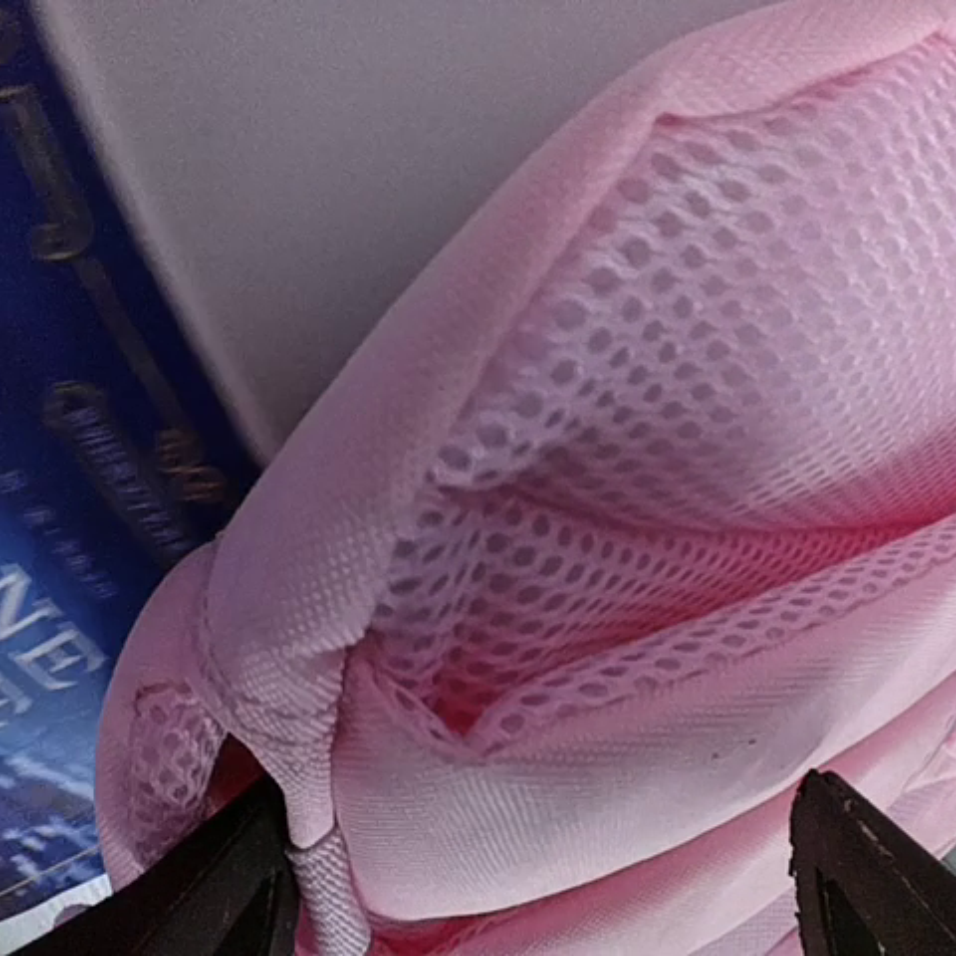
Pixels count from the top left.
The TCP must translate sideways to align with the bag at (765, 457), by 3.0 centimeters to the right.
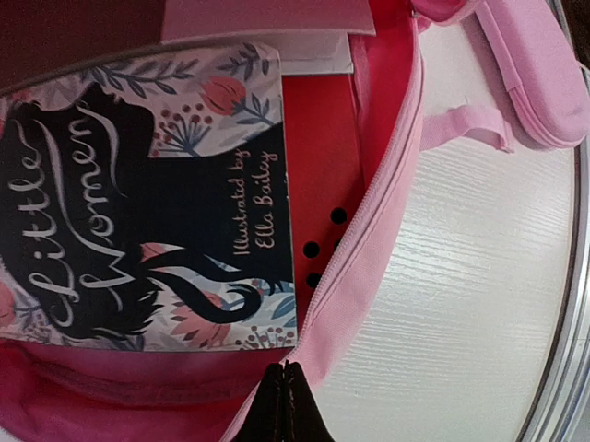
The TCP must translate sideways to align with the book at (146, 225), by 5.9 centimeters to the left.
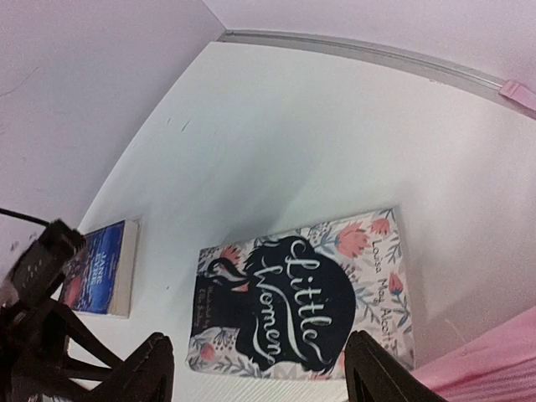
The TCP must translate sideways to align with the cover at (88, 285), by 28.0 centimeters to the left.
